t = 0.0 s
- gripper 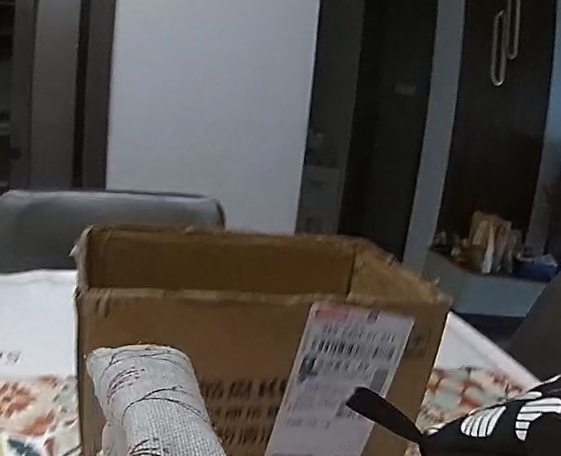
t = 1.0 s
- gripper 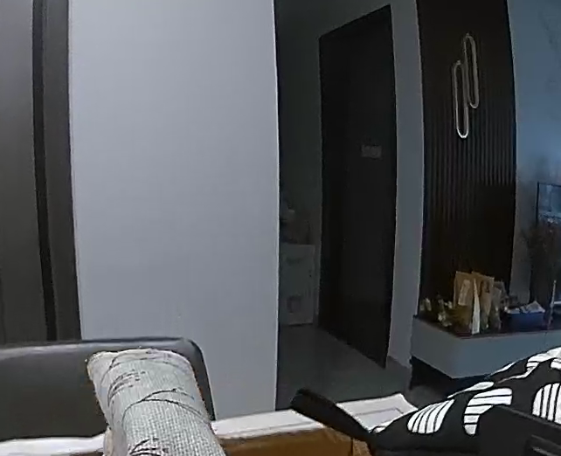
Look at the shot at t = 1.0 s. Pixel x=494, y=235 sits 283 centimeters from the camera.
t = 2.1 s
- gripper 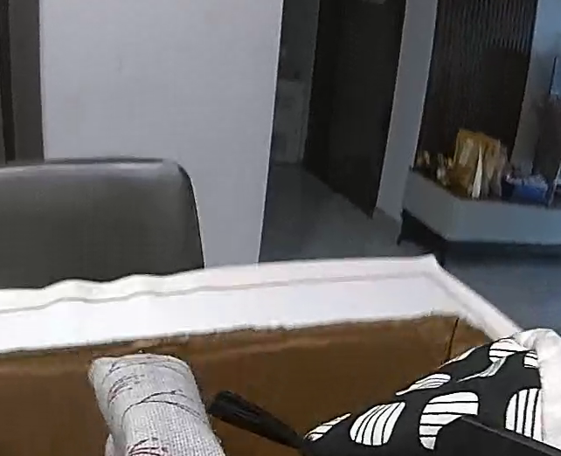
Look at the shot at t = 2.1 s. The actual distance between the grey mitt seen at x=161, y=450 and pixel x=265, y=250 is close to 228 centimeters.
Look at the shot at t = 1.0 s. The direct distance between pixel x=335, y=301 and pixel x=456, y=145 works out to 141 centimeters.
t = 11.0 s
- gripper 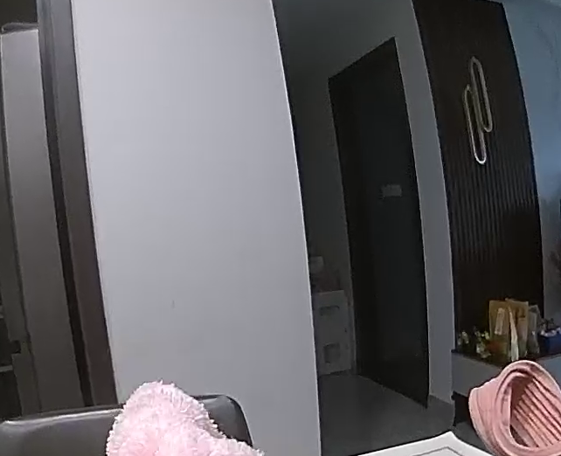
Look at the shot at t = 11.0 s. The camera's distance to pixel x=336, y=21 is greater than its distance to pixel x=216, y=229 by 183 centimeters.
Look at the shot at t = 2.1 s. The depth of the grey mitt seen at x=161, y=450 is 9 centimeters.
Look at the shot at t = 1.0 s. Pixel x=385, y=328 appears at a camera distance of 305 centimeters.
